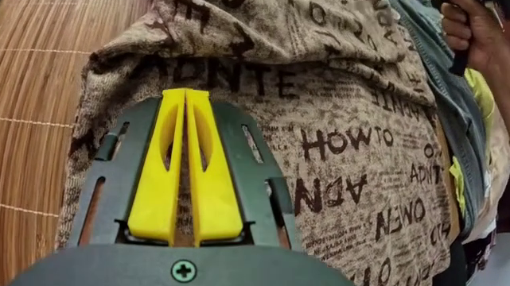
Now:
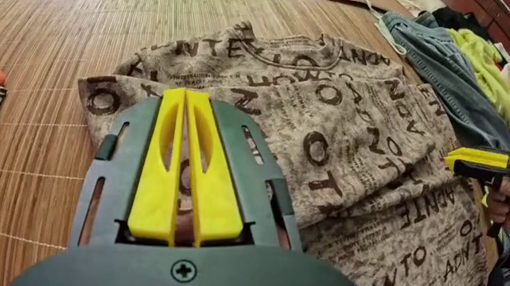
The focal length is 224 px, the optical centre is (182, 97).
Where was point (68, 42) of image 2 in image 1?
out of view
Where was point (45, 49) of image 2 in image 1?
out of view
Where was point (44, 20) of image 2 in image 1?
out of view
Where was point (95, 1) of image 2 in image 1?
out of view
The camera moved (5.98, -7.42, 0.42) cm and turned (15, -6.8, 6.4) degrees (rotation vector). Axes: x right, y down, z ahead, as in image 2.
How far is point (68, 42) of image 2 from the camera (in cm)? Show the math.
In image 1: out of view, so can't triangulate
Depth by eye ~ 40.5 cm
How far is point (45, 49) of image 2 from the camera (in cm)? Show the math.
In image 1: out of view, so can't triangulate
Depth by eye ~ 39.3 cm
